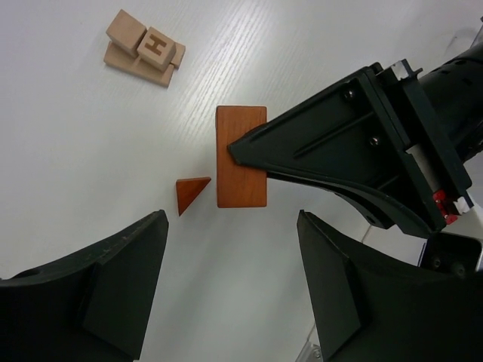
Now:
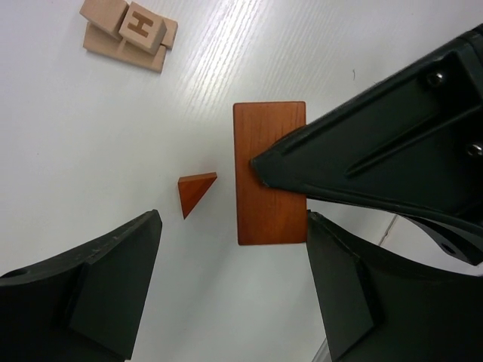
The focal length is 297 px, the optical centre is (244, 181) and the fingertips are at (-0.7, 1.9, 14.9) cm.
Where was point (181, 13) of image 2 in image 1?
[189, 40]
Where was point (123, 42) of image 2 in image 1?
[138, 59]
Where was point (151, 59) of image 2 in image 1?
[160, 75]
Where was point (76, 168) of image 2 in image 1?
[84, 166]
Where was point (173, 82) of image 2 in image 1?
[177, 96]
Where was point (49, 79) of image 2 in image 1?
[70, 86]
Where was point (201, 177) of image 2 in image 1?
[197, 179]
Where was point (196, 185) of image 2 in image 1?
[192, 185]
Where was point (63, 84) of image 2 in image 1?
[81, 91]
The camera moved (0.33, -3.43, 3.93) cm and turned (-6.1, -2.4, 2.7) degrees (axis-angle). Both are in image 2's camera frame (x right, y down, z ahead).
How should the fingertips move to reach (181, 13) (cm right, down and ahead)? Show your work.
Match in image 1: (189, 40)
Lens distortion: small
Without the rotation = (189, 40) rotated by (6.1, 2.4, -2.7) degrees = (191, 3)
Parallax in x = 191 − 181 = 10 px
Pixels from centre = 191 − 244 = -53 px
Depth = (focal length × move right − pixels from centre × move ahead) / parallax = (297 × 0.33 − (-53) × 3.93) / 10 = (98.01 − (-208.29)) / 10 = 306.3 / 10 = 30.6 cm
Right of the camera ≈ -6.6 cm
Down from the camera ≈ -17.5 cm
From the fingertips = (right, down, depth) − fingertips = (-6.6, -17.5, 30.6) − (-0.7, 1.9, 14.9) = (-5.9, -19.4, 15.7) cm
Would closing now pinch that exact spot? no
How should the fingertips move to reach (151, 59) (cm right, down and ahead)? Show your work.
Match in image 1: (160, 75)
Lens distortion: small
Without the rotation = (160, 75) rotated by (6.1, 2.4, -2.7) degrees = (164, 43)
Parallax in y = 43 − 59 = -16 px
Pixels from centre = 43 − 181 = -138 px
Depth = (focal length × move down − pixels from centre × move ahead) / parallax = (297 × (-3.43) − (-138) × 3.93) / (-16) = (-1018.71 − (-542.34)) / (-16) = -476.37 / (-16) = 29.8 cm
Right of the camera ≈ -9.5 cm
Down from the camera ≈ -12.4 cm
From the fingertips = (right, down, depth) − fingertips = (-9.5, -12.4, 29.8) − (-0.7, 1.9, 14.9) = (-8.8, -14.3, 14.9) cm
Would closing now pinch that exact spot? no
